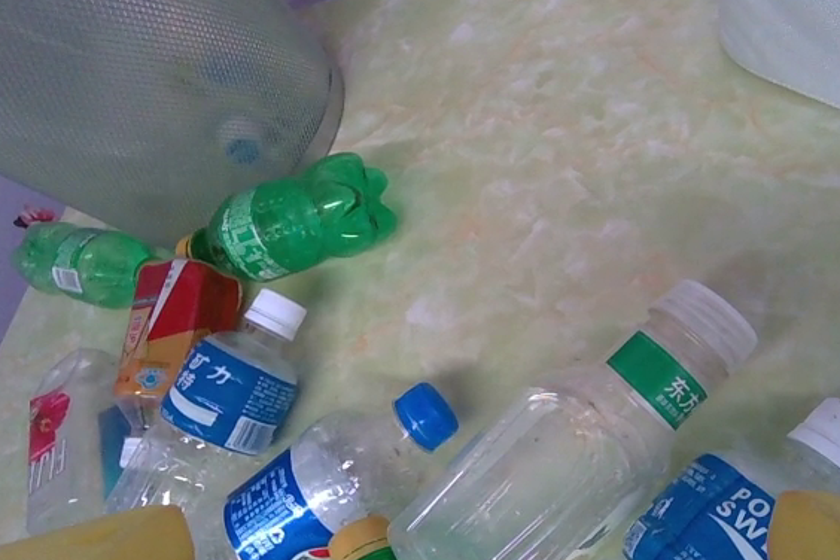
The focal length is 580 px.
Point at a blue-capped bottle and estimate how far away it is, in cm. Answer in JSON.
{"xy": [355, 466], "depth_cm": 26.1}
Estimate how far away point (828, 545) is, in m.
0.08
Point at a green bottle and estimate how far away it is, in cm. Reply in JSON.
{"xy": [273, 231], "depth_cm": 34.4}
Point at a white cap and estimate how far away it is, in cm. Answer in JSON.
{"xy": [839, 429], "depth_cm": 18.7}
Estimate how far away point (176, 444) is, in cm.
30.5
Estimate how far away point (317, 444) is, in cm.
27.0
